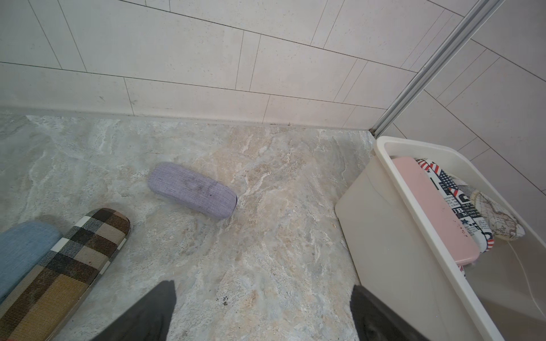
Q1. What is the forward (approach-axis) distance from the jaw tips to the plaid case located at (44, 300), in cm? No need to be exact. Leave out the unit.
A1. 7

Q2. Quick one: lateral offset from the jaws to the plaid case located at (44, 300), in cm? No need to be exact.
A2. left: 24

